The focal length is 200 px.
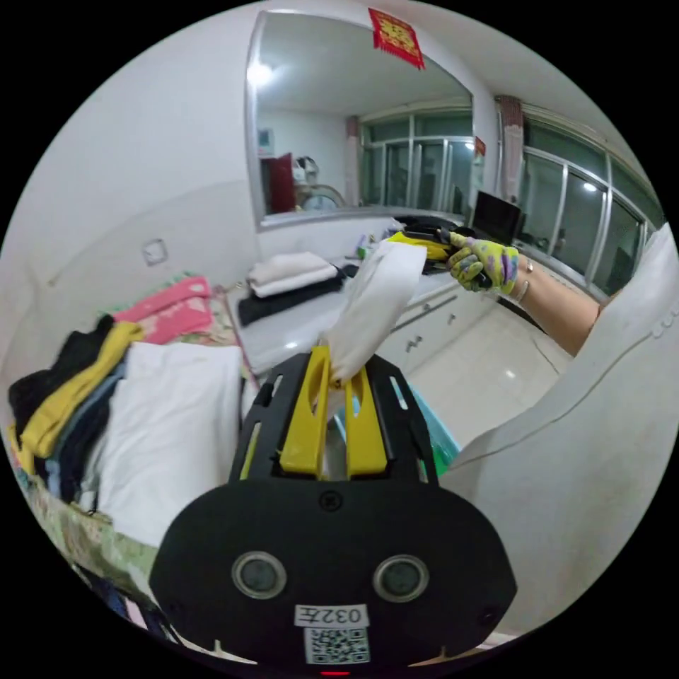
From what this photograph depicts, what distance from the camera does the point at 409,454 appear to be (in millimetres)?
64

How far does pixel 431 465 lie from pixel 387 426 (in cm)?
2.3

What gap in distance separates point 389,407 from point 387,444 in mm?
18

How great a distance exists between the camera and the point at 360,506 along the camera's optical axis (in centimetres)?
4.5

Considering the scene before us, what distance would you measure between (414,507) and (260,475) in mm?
50

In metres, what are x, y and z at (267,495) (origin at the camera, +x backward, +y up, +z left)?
(-0.046, -0.043, 0.021)

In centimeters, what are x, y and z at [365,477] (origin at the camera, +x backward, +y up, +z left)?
(-6.1, -4.5, -0.9)

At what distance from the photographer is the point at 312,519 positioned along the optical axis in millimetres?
42

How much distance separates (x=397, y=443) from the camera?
68 millimetres

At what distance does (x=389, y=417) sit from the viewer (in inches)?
3.05

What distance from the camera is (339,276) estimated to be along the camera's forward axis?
852mm

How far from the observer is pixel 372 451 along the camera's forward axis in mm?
66

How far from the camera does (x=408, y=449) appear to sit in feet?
0.216

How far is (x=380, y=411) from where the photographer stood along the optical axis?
80 mm

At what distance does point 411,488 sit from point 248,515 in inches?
1.88

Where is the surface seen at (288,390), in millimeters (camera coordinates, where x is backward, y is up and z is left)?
(-88, -19, 23)

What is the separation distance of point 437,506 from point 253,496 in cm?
5.4

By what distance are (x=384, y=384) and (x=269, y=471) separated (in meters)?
0.062
